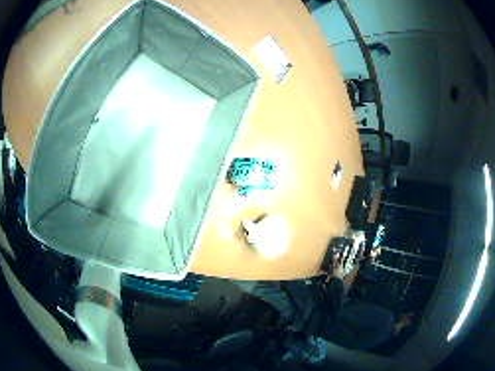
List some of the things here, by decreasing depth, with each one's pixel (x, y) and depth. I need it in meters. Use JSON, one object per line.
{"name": "white card", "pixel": [269, 54], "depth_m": 0.431}
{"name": "white round object", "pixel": [271, 235], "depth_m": 0.381}
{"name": "teal patterned object", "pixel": [249, 174], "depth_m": 0.338}

